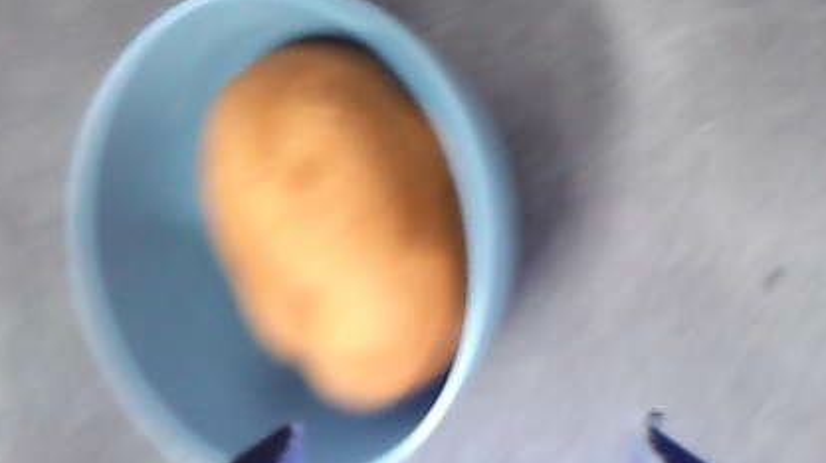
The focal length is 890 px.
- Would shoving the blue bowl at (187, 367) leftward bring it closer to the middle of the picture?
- No
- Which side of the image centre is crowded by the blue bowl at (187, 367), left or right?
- Left
